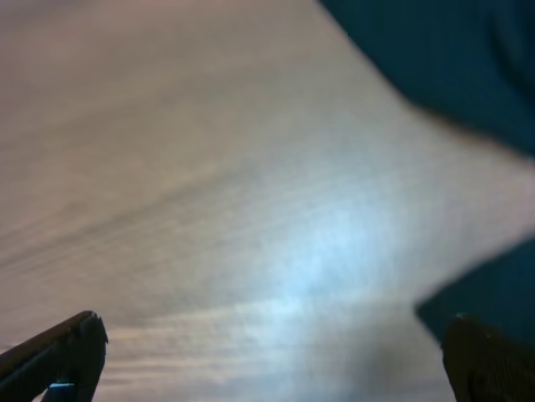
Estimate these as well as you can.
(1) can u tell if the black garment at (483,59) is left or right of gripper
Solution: right
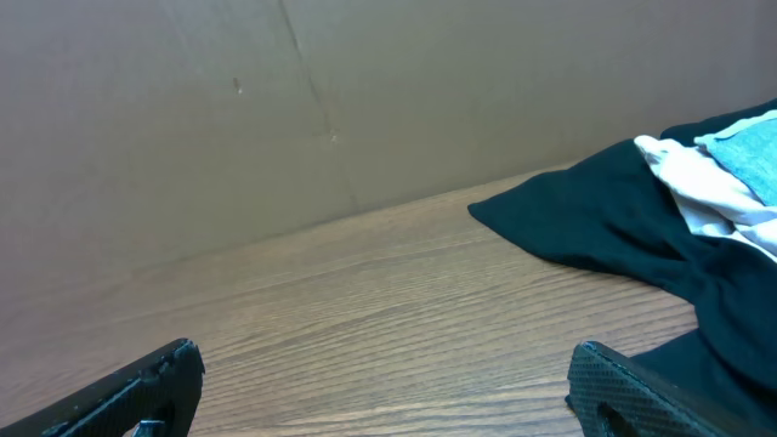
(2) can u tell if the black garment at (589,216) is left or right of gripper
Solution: right
